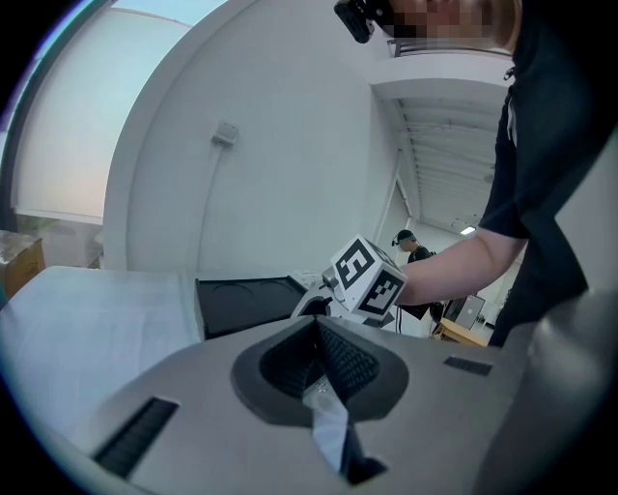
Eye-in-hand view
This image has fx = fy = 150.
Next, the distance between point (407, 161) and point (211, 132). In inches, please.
99.5 inches.
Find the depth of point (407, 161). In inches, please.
72.4 inches.
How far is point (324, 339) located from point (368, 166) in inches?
58.3 inches.
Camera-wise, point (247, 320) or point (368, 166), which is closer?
Point (247, 320).
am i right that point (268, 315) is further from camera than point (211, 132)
No.
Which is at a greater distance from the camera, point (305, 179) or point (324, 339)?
Point (305, 179).
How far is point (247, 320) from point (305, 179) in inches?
29.9 inches.
